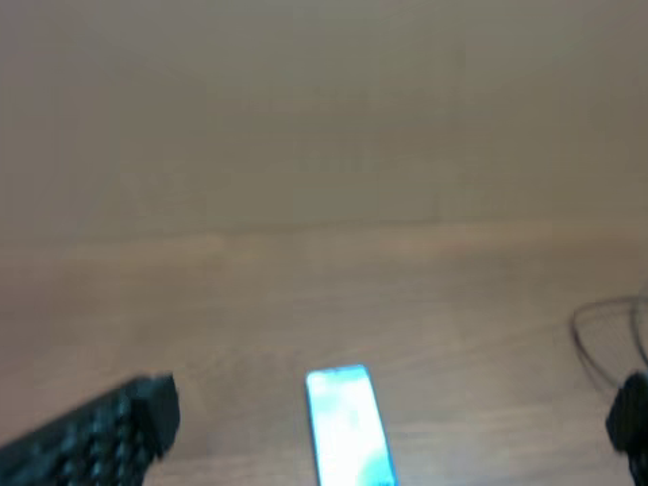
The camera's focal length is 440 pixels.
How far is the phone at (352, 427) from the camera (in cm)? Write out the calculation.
Physical size ≈ 7.2 cm
Endpoints: (313, 433), (380, 424)
Size in the image = √((380 - 313)² + (433 - 424)²) = 68 px
Depth = focal length · physical size / size in the image = 440 · 7.2 / 68 = 46.6 cm
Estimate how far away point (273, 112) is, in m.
0.626
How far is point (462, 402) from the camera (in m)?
0.519
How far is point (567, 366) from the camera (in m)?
0.577
